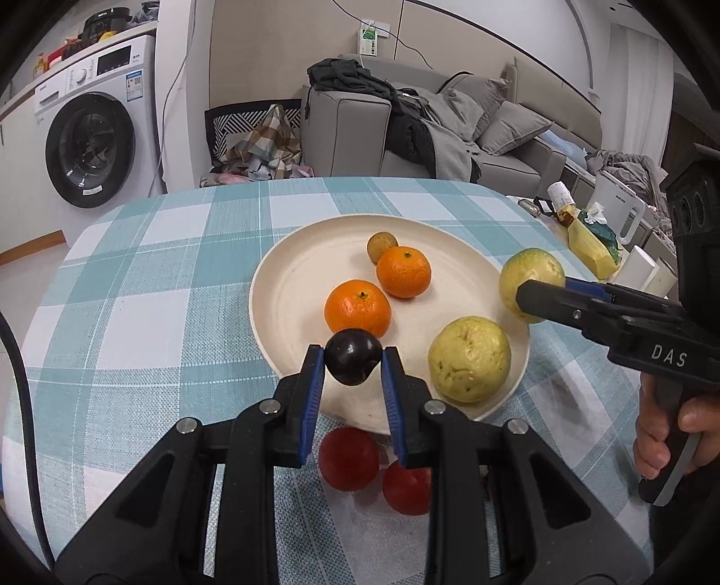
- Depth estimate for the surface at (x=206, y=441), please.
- 64 mm
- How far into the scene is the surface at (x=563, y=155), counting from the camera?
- 1058 mm
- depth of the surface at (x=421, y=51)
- 1114 mm
